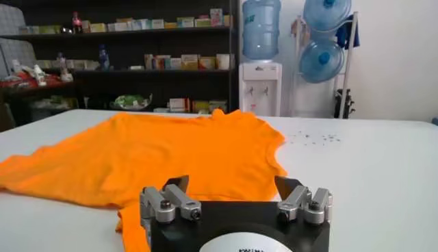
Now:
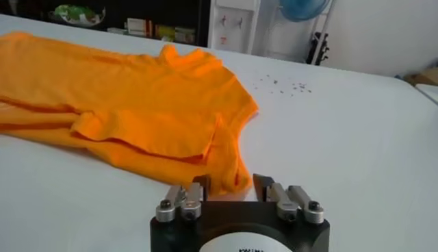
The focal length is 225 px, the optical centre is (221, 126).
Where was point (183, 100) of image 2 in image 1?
[235, 156]
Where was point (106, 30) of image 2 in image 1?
[152, 111]
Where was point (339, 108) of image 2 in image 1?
[367, 151]
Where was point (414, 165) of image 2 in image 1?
out of view
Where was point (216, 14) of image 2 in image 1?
[244, 86]
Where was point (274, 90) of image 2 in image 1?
[306, 142]
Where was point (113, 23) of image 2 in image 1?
[157, 104]
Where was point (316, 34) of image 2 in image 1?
[338, 91]
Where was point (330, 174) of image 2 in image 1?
[367, 202]
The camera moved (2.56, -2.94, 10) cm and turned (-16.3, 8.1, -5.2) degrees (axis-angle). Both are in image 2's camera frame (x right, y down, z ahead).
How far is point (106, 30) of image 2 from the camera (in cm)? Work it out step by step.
Same point in image 1: (152, 111)
Lens distortion: small
Corrected for the turn = (152, 111) rotated by (16.3, -8.1, 5.2) degrees = (114, 32)
Shift in x = 114 - 106 = 8 px, too small to triangulate
Depth ≈ 173.9 cm
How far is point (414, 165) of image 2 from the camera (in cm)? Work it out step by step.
Same point in image 1: out of view, so can't triangulate
Depth ≈ 29.4 cm
